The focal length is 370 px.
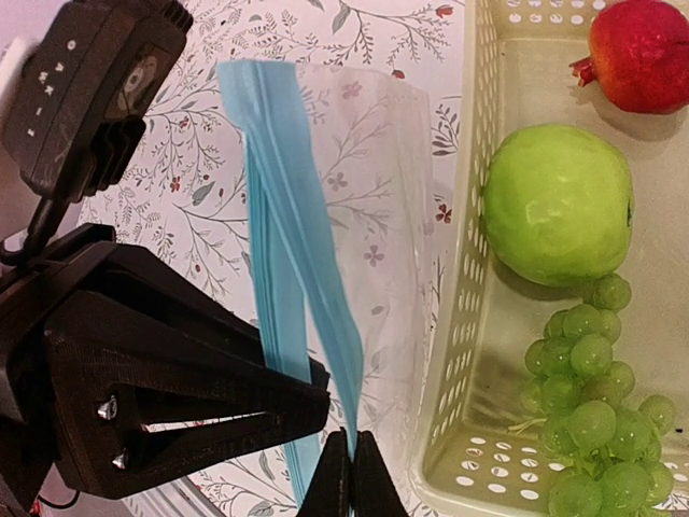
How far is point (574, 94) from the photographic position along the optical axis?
195 millimetres

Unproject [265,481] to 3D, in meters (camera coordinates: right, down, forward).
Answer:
(-0.064, 0.179, 0.250)

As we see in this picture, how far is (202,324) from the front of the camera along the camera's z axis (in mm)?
101

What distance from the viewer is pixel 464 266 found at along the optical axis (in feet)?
0.48

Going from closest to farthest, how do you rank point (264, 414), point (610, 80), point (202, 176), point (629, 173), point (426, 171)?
1. point (264, 414)
2. point (629, 173)
3. point (610, 80)
4. point (426, 171)
5. point (202, 176)

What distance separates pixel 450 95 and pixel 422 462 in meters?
0.23

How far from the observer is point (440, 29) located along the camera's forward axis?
246mm

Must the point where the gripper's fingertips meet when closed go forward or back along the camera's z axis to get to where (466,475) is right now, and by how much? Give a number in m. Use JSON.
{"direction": "forward", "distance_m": 0.043}

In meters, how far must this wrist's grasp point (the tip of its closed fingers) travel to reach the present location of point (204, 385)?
0.04

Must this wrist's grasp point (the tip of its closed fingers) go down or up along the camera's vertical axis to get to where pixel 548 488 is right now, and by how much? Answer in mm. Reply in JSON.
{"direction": "down", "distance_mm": 48}

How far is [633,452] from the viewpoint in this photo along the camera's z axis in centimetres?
9.2

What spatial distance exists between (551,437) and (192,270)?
30.5 cm

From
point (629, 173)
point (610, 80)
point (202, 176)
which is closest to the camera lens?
point (629, 173)

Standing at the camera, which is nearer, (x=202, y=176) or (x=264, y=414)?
(x=264, y=414)

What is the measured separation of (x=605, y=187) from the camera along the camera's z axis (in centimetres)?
12.0

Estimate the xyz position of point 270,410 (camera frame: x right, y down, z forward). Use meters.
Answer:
(-0.022, 0.044, 0.098)

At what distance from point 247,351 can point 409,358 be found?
0.14 m

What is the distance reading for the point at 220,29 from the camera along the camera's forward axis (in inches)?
14.82

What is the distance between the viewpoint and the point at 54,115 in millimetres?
55

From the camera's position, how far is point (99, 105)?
0.198ft

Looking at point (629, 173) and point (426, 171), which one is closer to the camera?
point (629, 173)

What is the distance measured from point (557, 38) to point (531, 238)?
0.18 meters

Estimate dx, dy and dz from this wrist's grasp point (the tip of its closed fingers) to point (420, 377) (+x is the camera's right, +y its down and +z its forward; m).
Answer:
(0.045, 0.023, 0.125)

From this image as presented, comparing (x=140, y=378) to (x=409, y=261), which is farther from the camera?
(x=409, y=261)

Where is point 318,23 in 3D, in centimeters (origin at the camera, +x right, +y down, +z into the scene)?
(-2.7, -22.4, 30.3)

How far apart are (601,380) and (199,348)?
0.14m

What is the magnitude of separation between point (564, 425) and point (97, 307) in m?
0.15
